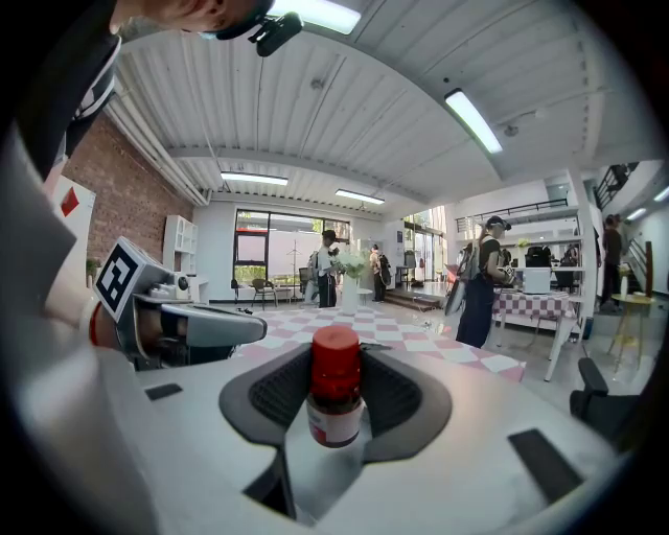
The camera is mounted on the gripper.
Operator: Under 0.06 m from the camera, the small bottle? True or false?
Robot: false
